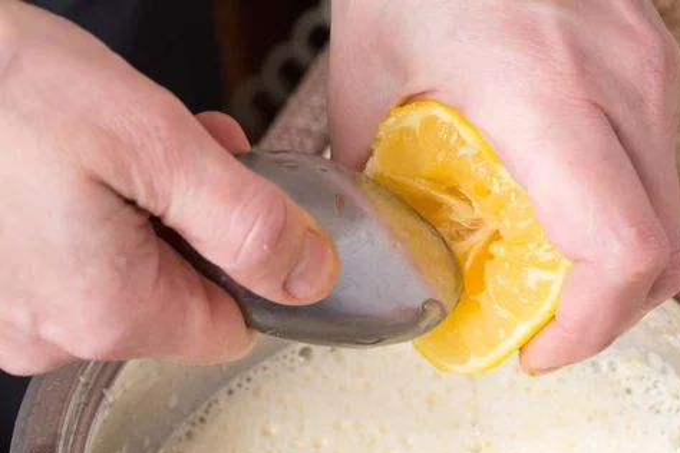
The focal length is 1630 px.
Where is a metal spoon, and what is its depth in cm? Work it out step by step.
Position in the image: (366, 250)
Endpoints: (154, 221), (452, 307)
Size in pixels = √((452 − 154)² + (307 − 221)²) = 310 px
Real size ≈ 7.2 cm
Distance from the camera = focal length × real size ÷ size in pixels = 1630 × 7.2 ÷ 310 = 37.9 cm
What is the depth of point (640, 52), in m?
0.39
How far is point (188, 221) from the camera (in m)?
0.33
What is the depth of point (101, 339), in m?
0.35
